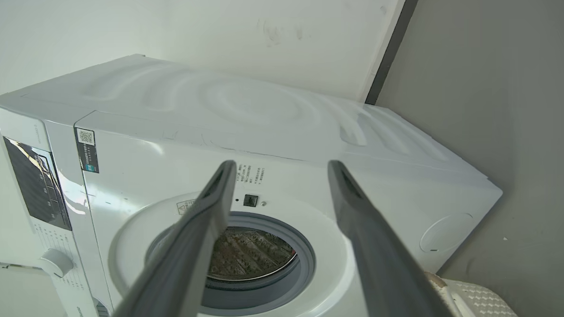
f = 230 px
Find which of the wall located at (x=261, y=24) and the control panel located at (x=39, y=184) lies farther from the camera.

the wall

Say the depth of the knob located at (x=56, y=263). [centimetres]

40.5 cm

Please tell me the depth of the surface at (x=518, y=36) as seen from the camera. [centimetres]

45.7 cm

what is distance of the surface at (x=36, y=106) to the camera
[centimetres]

30.0 cm

